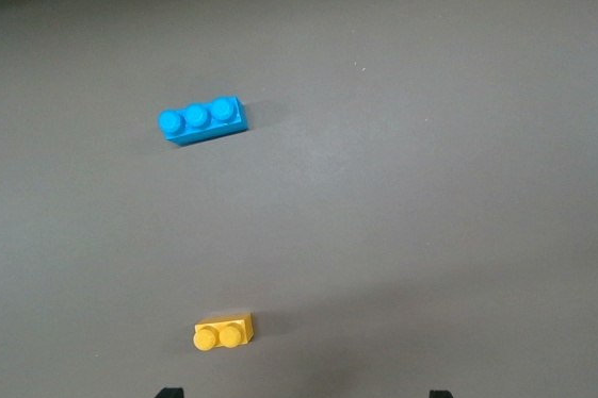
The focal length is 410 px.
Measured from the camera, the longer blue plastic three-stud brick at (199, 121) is 478 mm away.
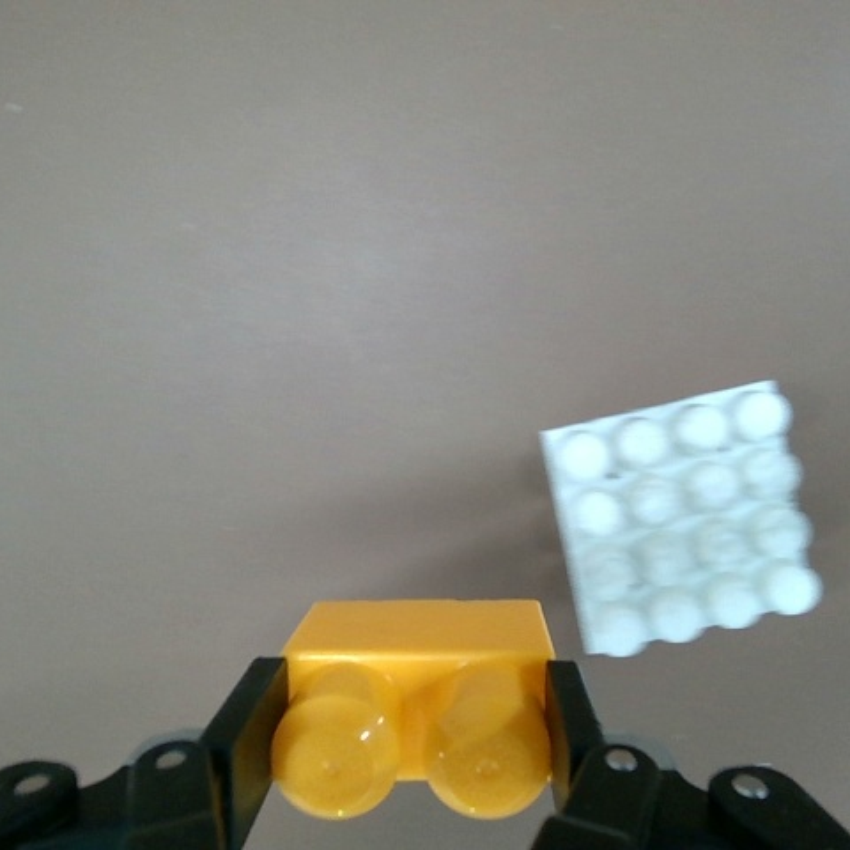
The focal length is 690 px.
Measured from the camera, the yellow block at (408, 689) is 147 mm away.
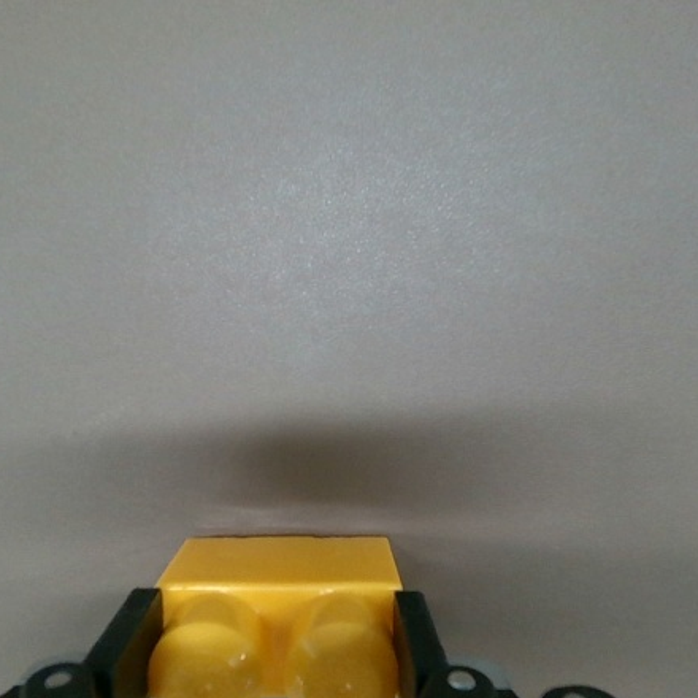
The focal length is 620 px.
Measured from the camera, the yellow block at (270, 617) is 148 mm away.
